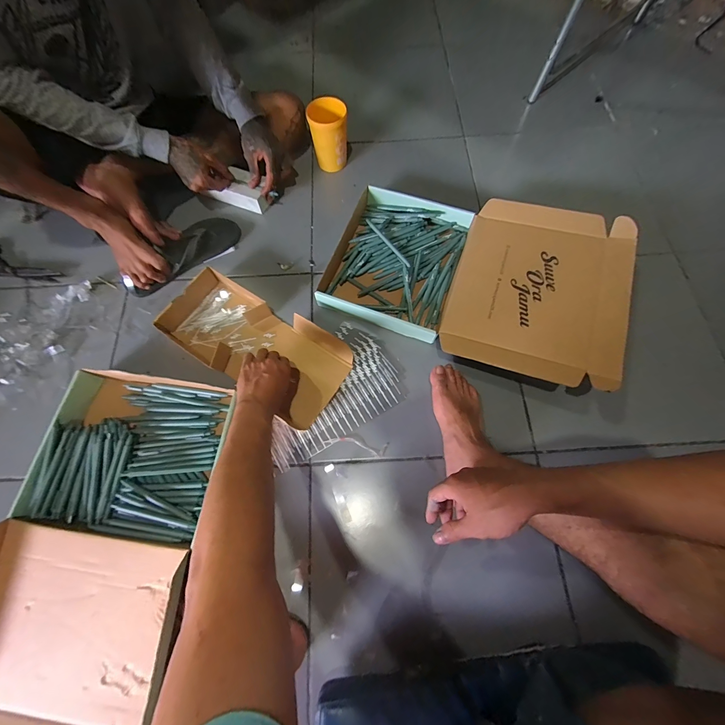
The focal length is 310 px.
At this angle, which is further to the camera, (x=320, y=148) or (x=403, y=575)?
(x=320, y=148)

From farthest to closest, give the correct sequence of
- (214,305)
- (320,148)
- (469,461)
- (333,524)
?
(320,148) → (214,305) → (333,524) → (469,461)

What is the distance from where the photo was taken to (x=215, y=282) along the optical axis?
0.67 meters

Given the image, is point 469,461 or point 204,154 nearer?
point 469,461

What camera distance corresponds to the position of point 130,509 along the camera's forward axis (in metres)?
0.51

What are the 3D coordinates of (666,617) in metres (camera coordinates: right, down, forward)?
(0.266, 0.224, 0.276)

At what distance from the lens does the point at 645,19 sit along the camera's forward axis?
936 mm

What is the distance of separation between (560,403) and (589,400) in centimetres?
4.8

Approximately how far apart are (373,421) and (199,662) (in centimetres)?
41.8

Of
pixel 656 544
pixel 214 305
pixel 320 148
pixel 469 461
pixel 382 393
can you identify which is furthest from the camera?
pixel 320 148

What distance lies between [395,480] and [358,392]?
17.2cm

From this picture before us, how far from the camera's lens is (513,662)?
0.43 meters

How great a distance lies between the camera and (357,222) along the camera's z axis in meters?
0.73

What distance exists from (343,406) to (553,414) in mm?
394

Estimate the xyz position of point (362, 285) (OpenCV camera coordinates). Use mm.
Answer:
(-1, -163, 668)

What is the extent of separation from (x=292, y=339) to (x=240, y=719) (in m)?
0.53

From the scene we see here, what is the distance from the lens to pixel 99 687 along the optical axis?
445mm

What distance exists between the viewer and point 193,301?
2.140ft

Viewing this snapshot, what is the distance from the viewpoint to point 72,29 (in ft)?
1.72

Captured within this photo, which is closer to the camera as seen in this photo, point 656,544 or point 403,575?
point 656,544

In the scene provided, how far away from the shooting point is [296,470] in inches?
21.90

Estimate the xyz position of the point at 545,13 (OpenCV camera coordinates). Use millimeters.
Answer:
(650, -1236, 1114)

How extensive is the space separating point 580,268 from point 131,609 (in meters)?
0.93
